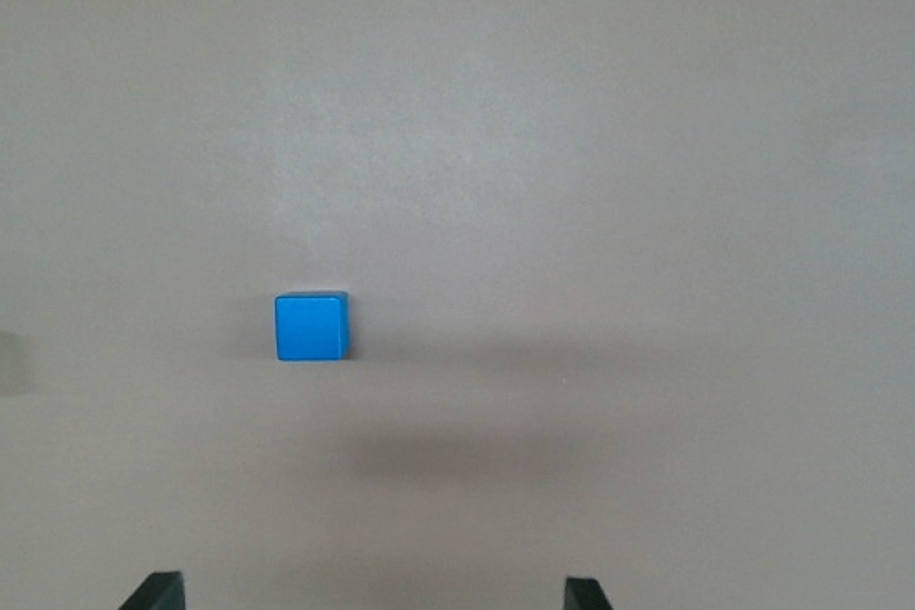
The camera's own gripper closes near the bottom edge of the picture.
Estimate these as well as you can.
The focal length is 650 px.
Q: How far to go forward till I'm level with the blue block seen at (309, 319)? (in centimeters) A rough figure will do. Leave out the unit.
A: 34
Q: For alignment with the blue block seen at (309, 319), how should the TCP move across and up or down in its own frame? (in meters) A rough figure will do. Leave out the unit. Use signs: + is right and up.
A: [-0.07, 0.05]
